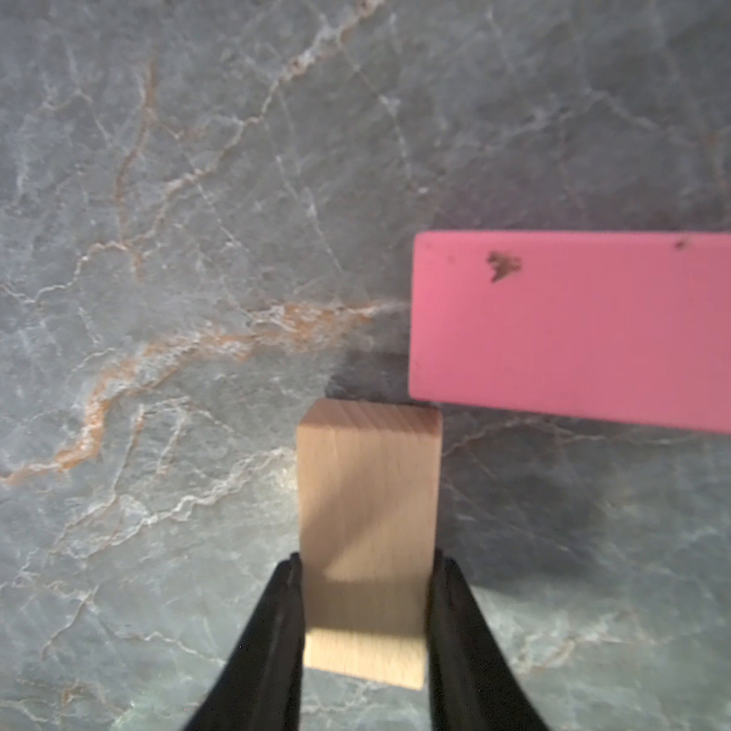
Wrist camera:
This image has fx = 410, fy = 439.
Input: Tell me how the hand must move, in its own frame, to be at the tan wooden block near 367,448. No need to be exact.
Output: Right: 1 mm; up: 36 mm; forward: 3 mm.
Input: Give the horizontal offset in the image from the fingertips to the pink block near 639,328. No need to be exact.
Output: Right: 44 mm.
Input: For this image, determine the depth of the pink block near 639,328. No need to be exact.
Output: About 65 mm.
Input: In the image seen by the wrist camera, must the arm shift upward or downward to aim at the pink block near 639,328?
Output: Up.
